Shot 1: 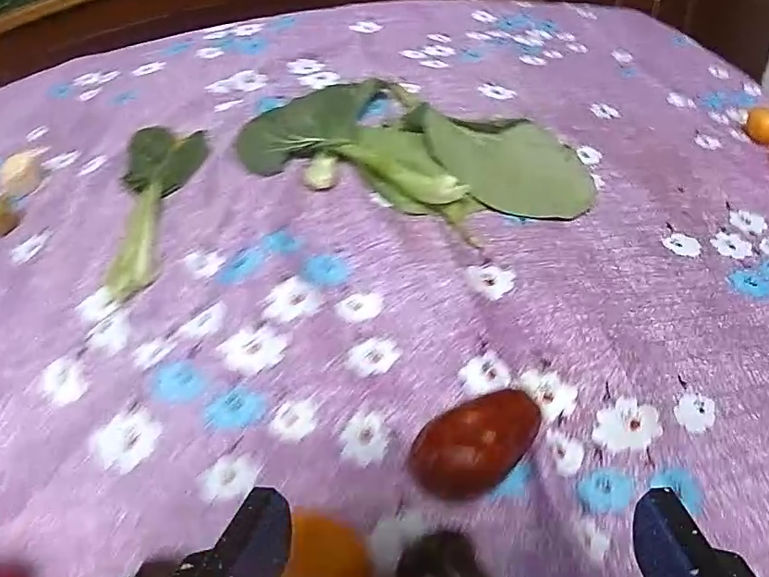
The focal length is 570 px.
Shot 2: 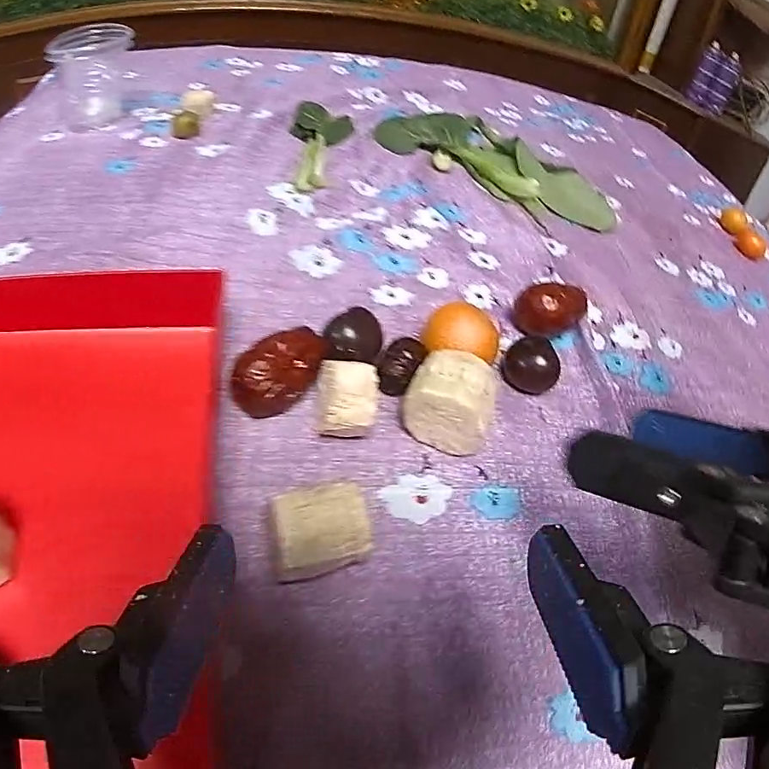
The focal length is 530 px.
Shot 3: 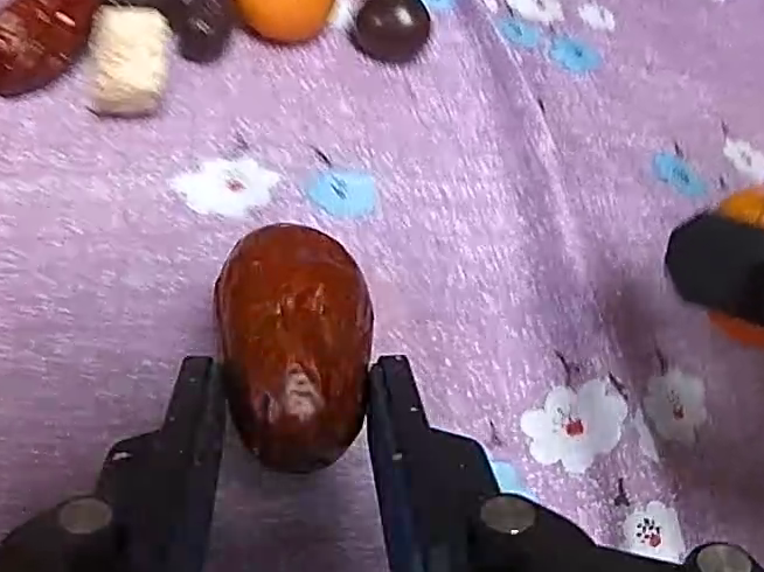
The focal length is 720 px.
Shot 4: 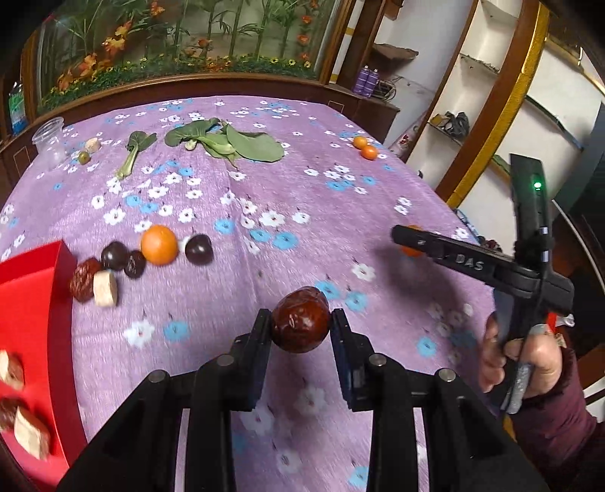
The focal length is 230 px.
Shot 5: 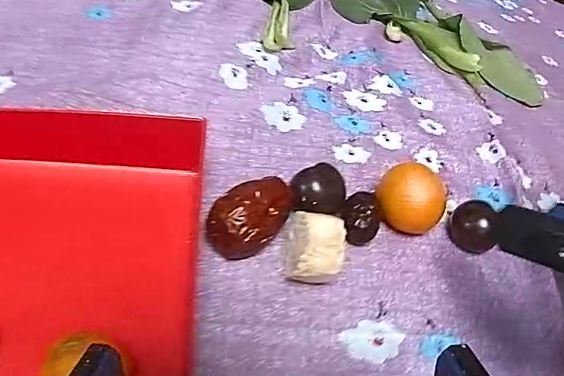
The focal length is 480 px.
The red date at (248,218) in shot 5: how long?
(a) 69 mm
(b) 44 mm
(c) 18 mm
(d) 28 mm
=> (b) 44 mm
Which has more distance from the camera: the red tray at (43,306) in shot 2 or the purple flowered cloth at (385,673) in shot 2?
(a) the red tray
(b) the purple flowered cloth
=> (a) the red tray
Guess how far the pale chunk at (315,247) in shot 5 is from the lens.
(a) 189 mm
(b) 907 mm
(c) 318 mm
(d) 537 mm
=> (a) 189 mm
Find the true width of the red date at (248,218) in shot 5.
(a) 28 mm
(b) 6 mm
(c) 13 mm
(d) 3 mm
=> (a) 28 mm
